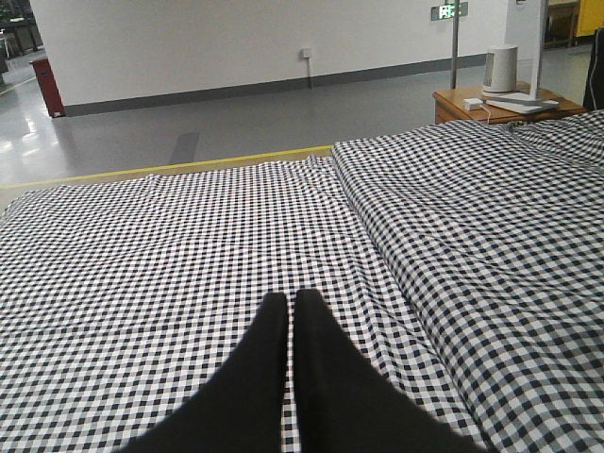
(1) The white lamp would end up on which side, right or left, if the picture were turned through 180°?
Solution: left
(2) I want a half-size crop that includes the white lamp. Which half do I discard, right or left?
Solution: left
